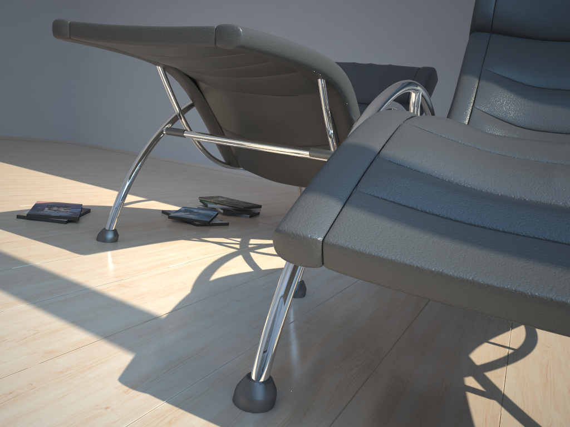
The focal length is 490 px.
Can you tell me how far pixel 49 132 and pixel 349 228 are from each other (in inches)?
252

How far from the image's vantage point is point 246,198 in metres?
3.49

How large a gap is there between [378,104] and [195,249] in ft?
3.22

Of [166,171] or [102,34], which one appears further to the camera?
[166,171]

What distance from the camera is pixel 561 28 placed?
1.86 m

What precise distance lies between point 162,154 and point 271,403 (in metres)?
5.24

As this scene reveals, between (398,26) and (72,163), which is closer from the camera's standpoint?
(72,163)

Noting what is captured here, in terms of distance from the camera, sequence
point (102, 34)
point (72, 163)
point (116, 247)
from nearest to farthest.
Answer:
point (102, 34) < point (116, 247) < point (72, 163)

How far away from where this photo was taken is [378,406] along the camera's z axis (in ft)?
2.95

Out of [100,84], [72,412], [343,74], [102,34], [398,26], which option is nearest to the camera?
[72,412]

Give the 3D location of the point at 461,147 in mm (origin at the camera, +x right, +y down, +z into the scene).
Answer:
(302, -113, 848)

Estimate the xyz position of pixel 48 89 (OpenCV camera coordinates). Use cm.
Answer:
(-289, -152, 603)

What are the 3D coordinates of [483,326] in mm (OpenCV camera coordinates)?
(574, 327, 1424)

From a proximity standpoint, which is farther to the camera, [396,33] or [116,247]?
[396,33]

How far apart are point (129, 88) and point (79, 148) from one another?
3.05 ft

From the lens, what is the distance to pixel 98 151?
581 centimetres

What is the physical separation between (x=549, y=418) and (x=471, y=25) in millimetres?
1567

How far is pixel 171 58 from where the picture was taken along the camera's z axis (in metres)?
1.37

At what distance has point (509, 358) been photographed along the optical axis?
121 cm

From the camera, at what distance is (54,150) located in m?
5.08

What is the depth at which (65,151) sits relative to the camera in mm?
5195

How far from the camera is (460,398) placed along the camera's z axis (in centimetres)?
97

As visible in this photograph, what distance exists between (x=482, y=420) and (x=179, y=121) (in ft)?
17.0
